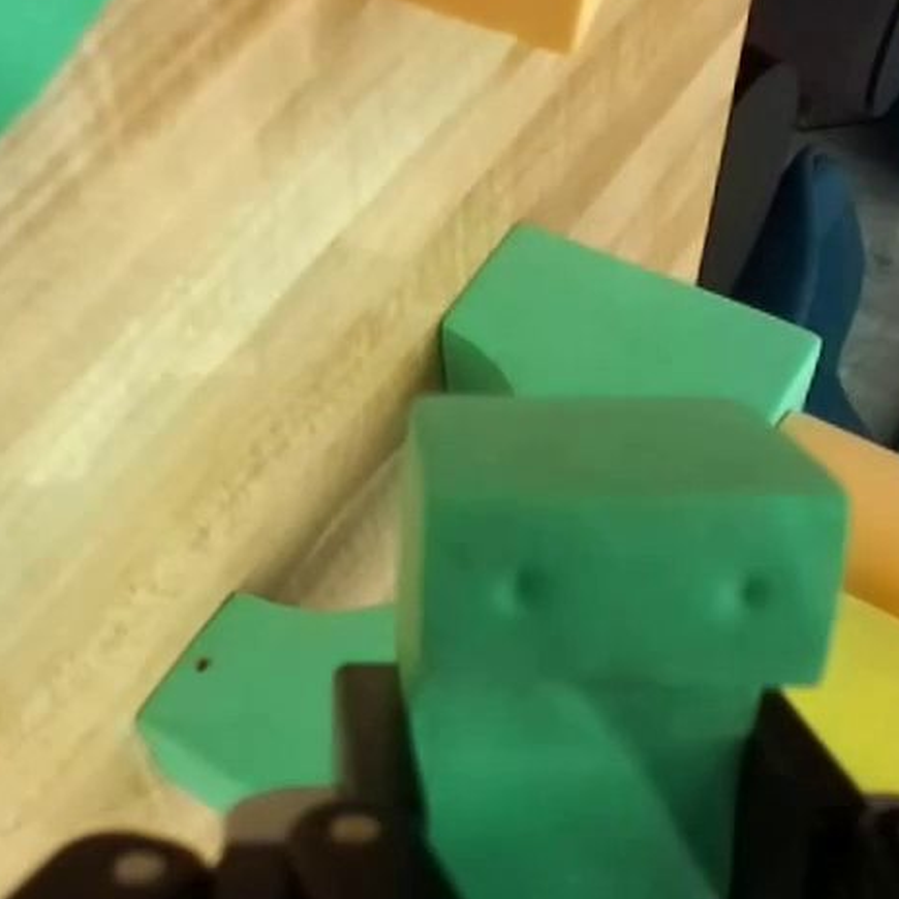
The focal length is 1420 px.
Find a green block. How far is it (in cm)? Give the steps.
Pixel: (572, 326)
Opposite edges: (456, 305), (818, 342)
Apparent size = √((818 - 456)² + (342 - 305)²) = 364 px
Real size ≈ 7.8 cm
Depth = focal length × real size / apparent size = 1420 × 7.8 / 364 = 30.4 cm
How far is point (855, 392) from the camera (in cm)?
386.4
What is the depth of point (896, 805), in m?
0.133
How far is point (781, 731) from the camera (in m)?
0.148
